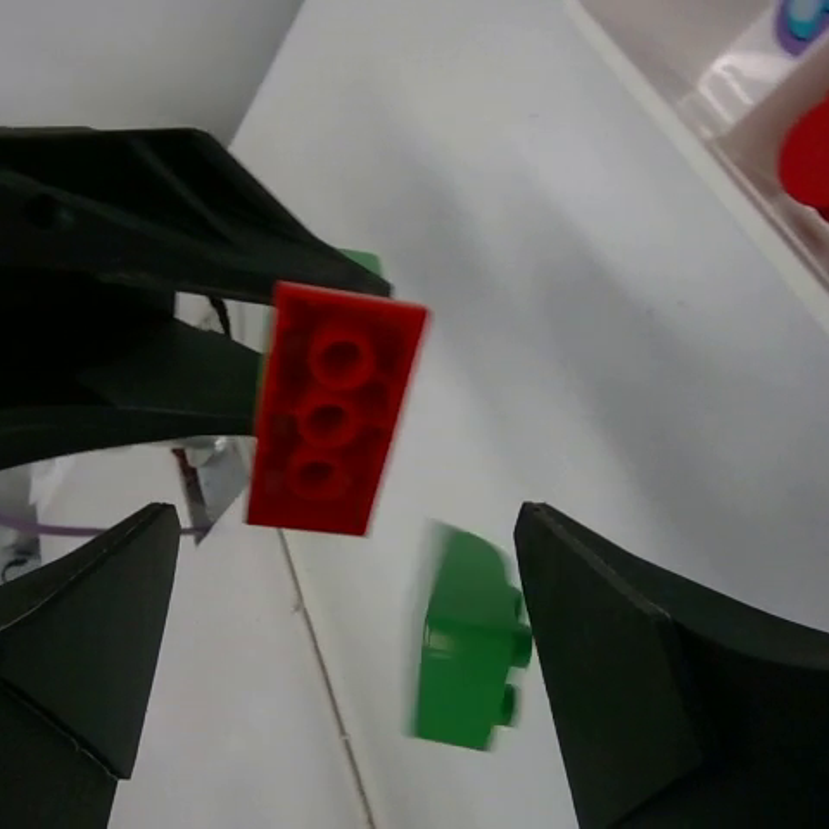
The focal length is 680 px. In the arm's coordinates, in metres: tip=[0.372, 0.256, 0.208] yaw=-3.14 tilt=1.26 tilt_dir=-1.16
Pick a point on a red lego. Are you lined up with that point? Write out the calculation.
Red lego: at (342, 349)
Spot straight below the gripper: (745, 539)
Error right in the picture: about 0.007 m, after correcting for the viewing angle (in raw pixels, the point is left of the landing spot)
Error up in the picture: about 0.036 m
Picture right, in the arm's axes = (cos(yaw), sin(yaw)) = (cos(-3.14), sin(-3.14)) = (-1.000, -0.002)
Picture up, in the arm's axes = (-sin(yaw), cos(yaw)) = (0.002, -1.000)
Move = error right * picture right + error up * picture up = 0.007 * (-1.000, -0.002) + 0.036 * (0.002, -1.000) = (-0.007, -0.036) m
New position = tip + move = (0.372, 0.256) + (-0.007, -0.036) = (0.365, 0.220) m
Distance to move = sqrt((-0.007)^2 + (-0.036)^2) = 0.037 m
Lined up (within 0.02 m)? 0.037 >= 0.02, so no
